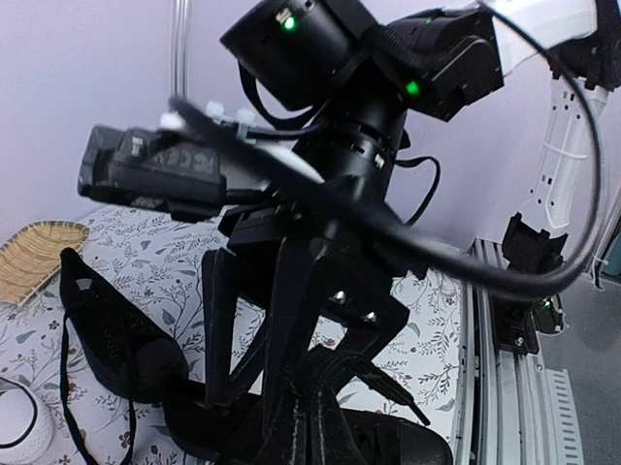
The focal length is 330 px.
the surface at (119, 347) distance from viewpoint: 10.8in
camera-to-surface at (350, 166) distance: 6.1in
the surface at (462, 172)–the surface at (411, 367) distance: 16.1in
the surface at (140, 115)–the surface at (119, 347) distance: 22.3in
